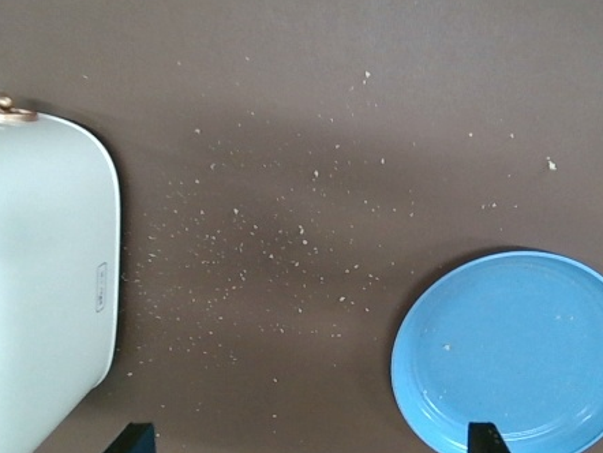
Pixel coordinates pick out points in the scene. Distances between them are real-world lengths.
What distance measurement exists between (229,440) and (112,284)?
178mm

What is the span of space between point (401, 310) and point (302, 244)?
0.322 ft

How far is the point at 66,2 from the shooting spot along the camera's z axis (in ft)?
1.29

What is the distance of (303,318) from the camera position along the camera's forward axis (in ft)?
1.45

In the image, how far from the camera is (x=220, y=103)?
1.314ft

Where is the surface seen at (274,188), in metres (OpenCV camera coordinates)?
(-0.020, -0.029, 0.414)

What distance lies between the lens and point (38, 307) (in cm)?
32.4

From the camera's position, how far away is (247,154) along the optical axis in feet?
1.34

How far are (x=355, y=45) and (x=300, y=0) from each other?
0.05 metres

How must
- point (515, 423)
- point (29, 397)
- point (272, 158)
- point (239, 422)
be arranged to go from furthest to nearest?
point (239, 422) → point (515, 423) → point (272, 158) → point (29, 397)

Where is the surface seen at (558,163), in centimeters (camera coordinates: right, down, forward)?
(19.5, -4.8, 38.5)

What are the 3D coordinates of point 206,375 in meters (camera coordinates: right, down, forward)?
(-0.081, 0.129, 0.464)

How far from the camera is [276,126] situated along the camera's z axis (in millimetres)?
401

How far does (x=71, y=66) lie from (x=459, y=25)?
284 millimetres

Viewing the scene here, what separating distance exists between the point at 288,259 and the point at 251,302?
0.05m

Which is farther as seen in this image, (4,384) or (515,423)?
(515,423)

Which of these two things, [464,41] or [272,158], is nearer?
[464,41]

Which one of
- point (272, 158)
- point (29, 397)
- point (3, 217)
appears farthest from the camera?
point (272, 158)

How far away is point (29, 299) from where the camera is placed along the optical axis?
312 millimetres

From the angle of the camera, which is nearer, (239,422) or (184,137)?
(184,137)

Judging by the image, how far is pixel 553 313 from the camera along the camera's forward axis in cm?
40.9

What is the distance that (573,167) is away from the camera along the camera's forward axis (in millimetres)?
384

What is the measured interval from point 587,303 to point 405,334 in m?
0.15
